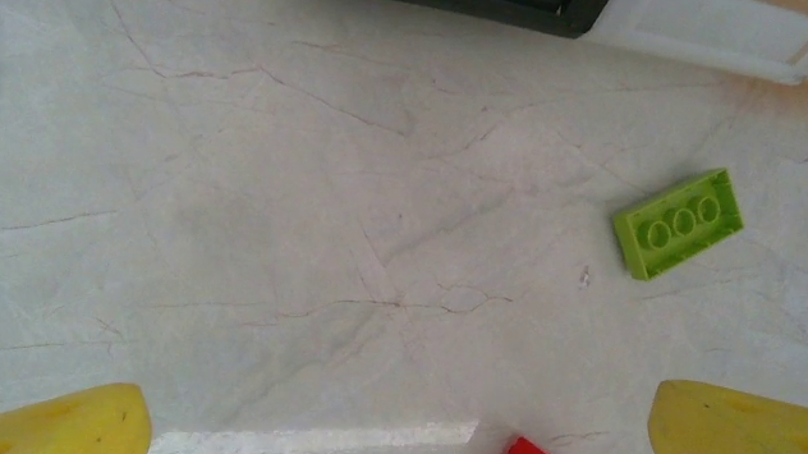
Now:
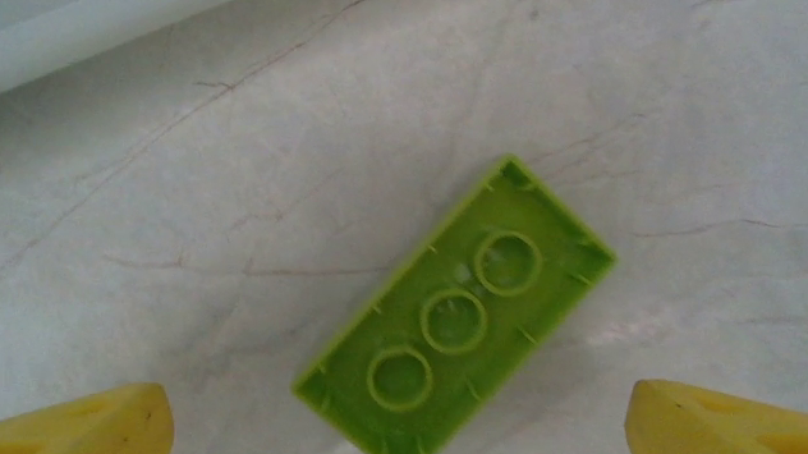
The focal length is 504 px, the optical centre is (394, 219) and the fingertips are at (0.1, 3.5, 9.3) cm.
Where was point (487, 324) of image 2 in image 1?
[694, 230]
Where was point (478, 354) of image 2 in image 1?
[688, 240]
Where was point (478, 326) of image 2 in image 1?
[691, 229]
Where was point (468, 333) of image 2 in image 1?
[687, 230]
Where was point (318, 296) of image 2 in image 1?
[623, 191]
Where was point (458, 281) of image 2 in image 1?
[689, 208]
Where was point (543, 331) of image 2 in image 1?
[711, 242]
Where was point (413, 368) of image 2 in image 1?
[665, 233]
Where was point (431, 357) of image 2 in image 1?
[669, 234]
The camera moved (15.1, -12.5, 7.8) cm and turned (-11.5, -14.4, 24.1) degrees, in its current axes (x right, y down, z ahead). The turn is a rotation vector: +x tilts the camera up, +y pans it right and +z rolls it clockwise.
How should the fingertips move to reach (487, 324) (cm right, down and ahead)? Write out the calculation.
Same point in image 1: (694, 230)
Lens distortion: small
Corrected for the turn = (694, 230) rotated by (11.5, 14.4, -24.1) degrees = (865, -68)
Shift in y = -68 - 324 = -392 px
Pixels from centre = -68 - 219 = -287 px
Depth = (focal length · move down - pixels from centre · move ahead) / shift = (504 · (-12.5) - (-287) · 7.8) / (-392) = (-6300 - (-2238.6)) / (-392) = -4061.4 / (-392) = 10.4 cm
Right of the camera = (x - centre x) · depth / focal length = (487 - 394) · 10.4 / 504 = 1.9 cm
Down from the camera = (y - centre y) · depth / focal length = (324 - 219) · 10.4 / 504 = 2.2 cm
Offset = (right, down, depth) - fingertips = (1.9, 2.2, 10.4) - (0.1, 3.5, 9.3) = (1.8, -1.3, 1.1) cm
Would closing now pinch that exact spot? no
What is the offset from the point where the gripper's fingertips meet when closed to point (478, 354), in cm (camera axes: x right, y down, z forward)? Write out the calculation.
Same point in image 1: (688, 240)
Lens distortion: small
Corrected for the turn = (688, 240) rotated by (11.5, 14.4, -24.1) degrees = (860, -52)
Shift in y = -52 - 354 = -406 px
Pixels from centre = -52 - 219 = -271 px
Depth = (focal length · move down - pixels from centre · move ahead) / shift = (504 · (-12.5) - (-271) · 7.8) / (-406) = (-6300 - (-2113.8)) / (-406) = -4186.2 / (-406) = 10.3 cm
Right of the camera = (x - centre x) · depth / focal length = (478 - 394) · 10.3 / 504 = 1.7 cm
Down from the camera = (y - centre y) · depth / focal length = (354 - 219) · 10.3 / 504 = 2.8 cm
Offset = (right, down, depth) - fingertips = (1.7, 2.8, 10.3) - (0.1, 3.5, 9.3) = (1.6, -0.7, 1.0) cm
Would closing now pinch that exact spot? maybe
